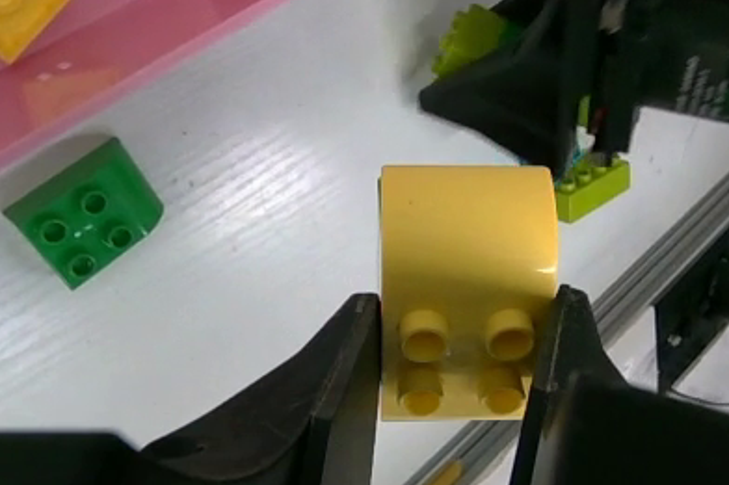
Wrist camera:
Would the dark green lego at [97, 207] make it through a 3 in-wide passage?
yep
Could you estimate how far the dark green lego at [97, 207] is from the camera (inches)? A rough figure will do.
around 10 in
